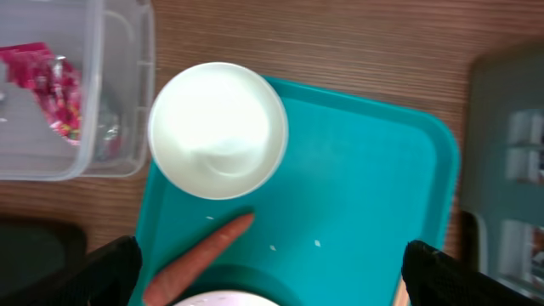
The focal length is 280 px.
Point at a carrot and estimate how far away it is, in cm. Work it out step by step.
Position in the image: (174, 279)
Opposite edges: (190, 249), (206, 267)
Size in pixels = √((206 - 190)² + (267 - 249)²) = 24 px
Real size ≈ 2.3 cm
Distance = focal length · real size / size in pixels = 280 · 2.3 / 24 = 26.8 cm
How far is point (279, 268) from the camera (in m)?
0.284
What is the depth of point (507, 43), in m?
0.301
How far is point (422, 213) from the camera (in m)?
0.291
